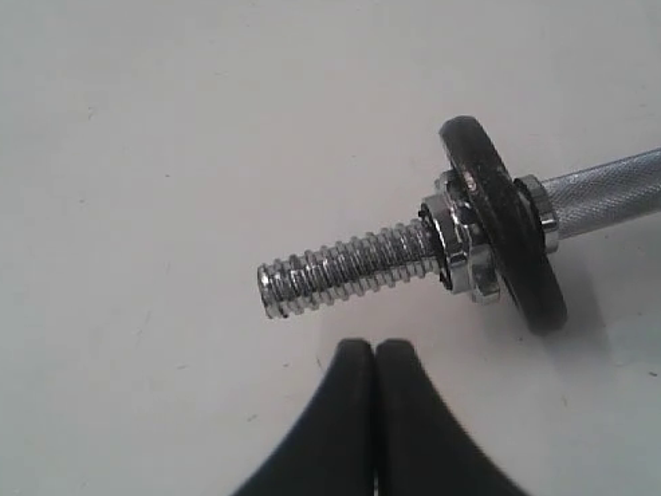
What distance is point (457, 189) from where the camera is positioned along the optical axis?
0.24 metres

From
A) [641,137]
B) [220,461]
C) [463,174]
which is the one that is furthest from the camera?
[641,137]

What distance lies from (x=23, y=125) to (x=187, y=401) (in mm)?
290

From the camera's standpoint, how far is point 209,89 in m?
0.47

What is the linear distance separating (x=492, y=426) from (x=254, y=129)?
24.8 centimetres

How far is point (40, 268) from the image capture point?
14.49 inches

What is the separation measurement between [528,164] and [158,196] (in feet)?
0.69

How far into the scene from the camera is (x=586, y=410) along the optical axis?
0.25 metres

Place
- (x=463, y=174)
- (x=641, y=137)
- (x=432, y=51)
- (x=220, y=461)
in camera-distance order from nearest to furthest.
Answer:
(x=463, y=174)
(x=220, y=461)
(x=641, y=137)
(x=432, y=51)

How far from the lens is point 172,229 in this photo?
36.8 cm

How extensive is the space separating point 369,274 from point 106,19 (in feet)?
1.48

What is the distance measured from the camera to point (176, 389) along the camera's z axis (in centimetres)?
29.6

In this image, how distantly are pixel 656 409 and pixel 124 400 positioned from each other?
21.7 cm

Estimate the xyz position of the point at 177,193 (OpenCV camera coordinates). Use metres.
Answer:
(-0.089, -0.032, 0.389)

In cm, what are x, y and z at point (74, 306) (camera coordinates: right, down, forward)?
(-12.8, 2.9, 34.4)

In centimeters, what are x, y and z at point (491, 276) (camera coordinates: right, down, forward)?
(5.9, 1.1, 24.2)

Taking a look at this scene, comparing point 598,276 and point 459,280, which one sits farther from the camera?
point 598,276

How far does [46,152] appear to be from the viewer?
44.9cm

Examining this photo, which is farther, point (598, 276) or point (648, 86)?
point (648, 86)

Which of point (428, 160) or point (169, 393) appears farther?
point (428, 160)

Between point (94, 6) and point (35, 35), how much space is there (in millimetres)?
59

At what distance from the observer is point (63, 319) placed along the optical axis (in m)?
0.34

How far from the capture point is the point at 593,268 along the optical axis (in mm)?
291
